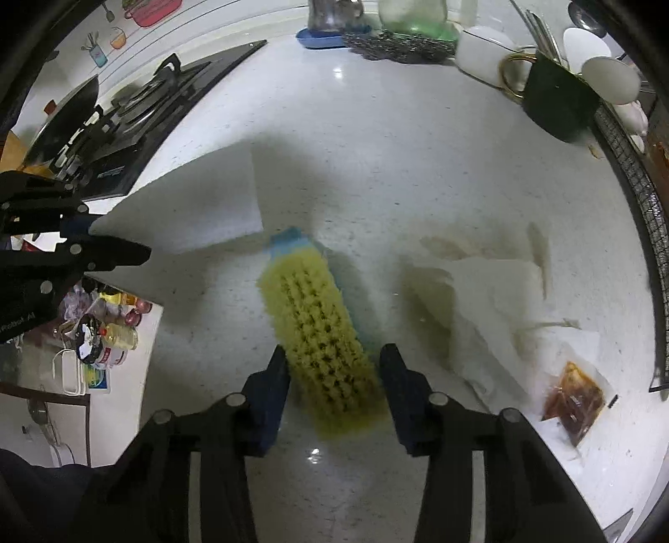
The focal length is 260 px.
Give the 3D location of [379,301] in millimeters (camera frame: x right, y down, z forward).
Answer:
(24, 9, 145)

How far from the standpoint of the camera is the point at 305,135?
0.662 ft

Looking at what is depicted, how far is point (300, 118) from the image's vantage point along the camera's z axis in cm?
21.3

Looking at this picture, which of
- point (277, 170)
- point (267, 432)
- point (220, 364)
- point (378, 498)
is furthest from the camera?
point (277, 170)

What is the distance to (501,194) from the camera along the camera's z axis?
0.151 m

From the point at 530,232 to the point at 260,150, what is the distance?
24.0 centimetres

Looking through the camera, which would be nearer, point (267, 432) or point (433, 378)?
point (267, 432)

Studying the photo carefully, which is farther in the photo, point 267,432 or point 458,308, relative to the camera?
point 458,308

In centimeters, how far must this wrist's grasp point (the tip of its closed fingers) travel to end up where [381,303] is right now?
3.9

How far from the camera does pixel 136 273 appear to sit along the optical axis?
0.637ft

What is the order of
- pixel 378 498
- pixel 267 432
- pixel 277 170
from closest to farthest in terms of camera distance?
pixel 267 432 → pixel 378 498 → pixel 277 170

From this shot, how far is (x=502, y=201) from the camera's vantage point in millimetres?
150

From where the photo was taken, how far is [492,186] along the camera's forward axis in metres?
0.155

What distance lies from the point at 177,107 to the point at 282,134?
0.275m

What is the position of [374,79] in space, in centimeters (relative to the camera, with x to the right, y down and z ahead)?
(4.4, -24.2, 22.1)

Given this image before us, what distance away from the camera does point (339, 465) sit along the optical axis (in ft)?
0.391

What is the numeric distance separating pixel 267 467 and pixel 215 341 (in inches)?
3.64

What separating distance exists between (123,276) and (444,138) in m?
0.332

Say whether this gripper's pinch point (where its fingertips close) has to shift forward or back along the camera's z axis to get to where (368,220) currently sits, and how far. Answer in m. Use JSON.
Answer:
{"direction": "forward", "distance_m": 0.034}

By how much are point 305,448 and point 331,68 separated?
15.97 inches

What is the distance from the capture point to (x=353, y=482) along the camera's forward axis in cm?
11.4

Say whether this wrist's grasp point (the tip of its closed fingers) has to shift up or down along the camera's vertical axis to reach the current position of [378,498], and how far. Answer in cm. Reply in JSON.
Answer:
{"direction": "down", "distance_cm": 8.8}

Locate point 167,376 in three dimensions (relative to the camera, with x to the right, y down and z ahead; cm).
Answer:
(-13.5, 7.1, 15.9)

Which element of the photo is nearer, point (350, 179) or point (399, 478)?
point (399, 478)

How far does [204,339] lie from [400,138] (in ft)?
0.728

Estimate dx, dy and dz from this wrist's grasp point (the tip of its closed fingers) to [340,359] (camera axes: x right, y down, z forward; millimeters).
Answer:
(0, -4, -21)

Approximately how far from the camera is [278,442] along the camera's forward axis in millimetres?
129
